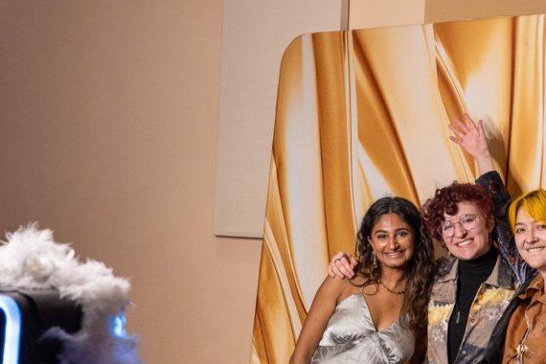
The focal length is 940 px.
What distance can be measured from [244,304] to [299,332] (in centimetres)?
61

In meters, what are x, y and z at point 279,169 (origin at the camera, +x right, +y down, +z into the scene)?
(0.03, -0.05, 3.70)

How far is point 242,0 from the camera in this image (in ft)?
13.7

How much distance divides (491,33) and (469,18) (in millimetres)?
264

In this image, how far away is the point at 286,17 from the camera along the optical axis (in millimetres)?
4009

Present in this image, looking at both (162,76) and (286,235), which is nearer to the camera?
(286,235)

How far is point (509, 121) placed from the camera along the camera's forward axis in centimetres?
316

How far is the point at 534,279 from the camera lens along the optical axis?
2.66m

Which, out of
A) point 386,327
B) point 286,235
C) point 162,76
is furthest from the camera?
point 162,76

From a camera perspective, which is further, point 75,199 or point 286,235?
point 75,199

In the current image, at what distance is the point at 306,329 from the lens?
126 inches

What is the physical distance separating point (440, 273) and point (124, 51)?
88.5 inches

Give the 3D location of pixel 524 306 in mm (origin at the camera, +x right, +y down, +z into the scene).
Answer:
(738, 364, 2687)

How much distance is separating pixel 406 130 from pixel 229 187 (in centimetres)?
104

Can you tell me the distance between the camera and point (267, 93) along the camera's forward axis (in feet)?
13.3

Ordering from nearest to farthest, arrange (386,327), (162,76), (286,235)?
(386,327)
(286,235)
(162,76)

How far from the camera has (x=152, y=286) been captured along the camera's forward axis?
4419mm

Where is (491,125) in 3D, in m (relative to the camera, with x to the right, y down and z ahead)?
(0.76, -0.20, 3.20)

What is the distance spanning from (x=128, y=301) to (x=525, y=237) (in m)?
1.49

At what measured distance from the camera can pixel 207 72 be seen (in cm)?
432

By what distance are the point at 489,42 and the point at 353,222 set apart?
0.82 m

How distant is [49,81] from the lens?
4919 mm
